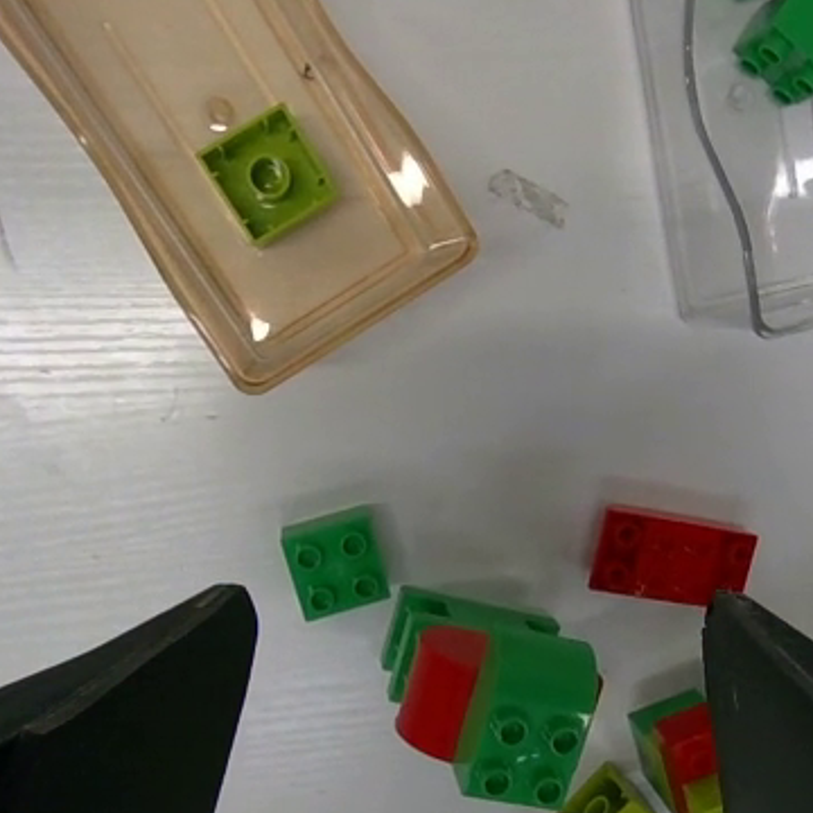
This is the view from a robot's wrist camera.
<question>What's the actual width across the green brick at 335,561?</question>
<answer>Roughly 3.1 cm.</answer>
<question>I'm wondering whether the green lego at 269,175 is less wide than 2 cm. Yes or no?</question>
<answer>No.</answer>
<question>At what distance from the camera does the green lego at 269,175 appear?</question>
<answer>Roughly 28.4 cm.</answer>
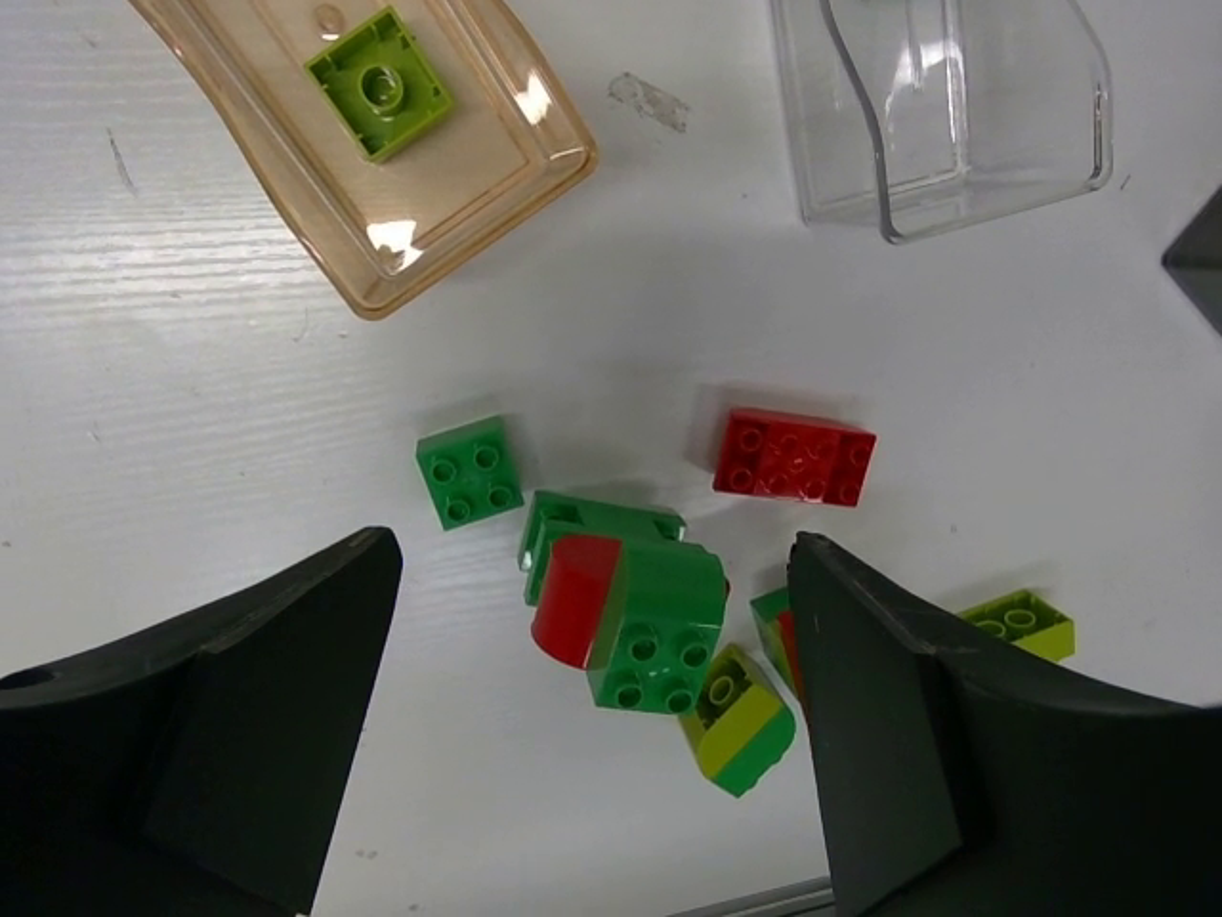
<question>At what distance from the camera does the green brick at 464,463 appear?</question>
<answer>Roughly 27.1 cm.</answer>
